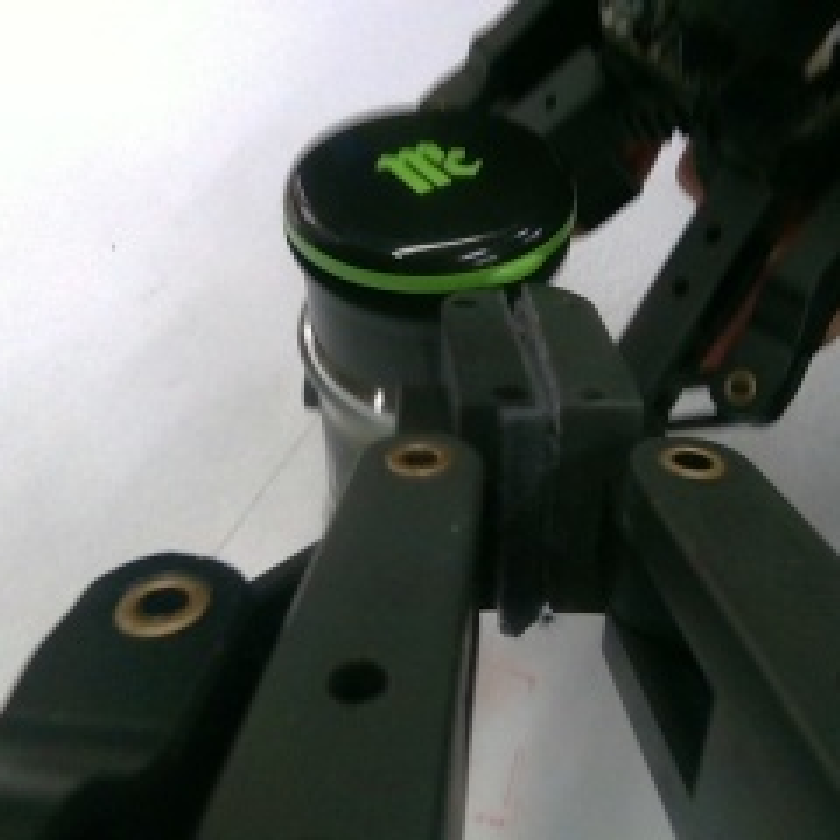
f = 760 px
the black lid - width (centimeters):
4.1
